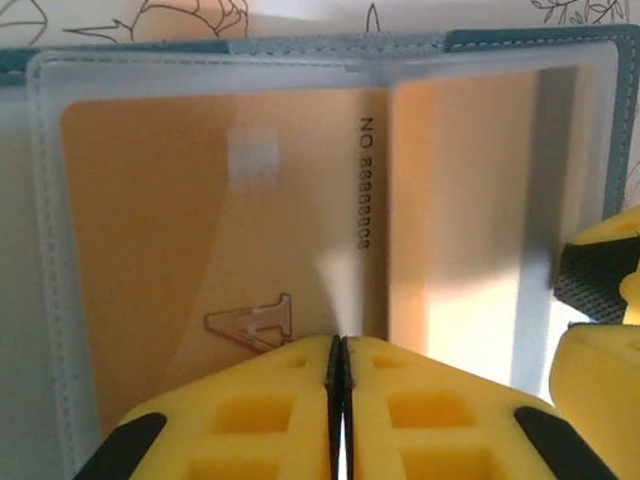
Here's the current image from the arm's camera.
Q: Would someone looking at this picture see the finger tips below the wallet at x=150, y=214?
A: Yes
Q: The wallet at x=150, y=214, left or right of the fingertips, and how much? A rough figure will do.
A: Left 3cm
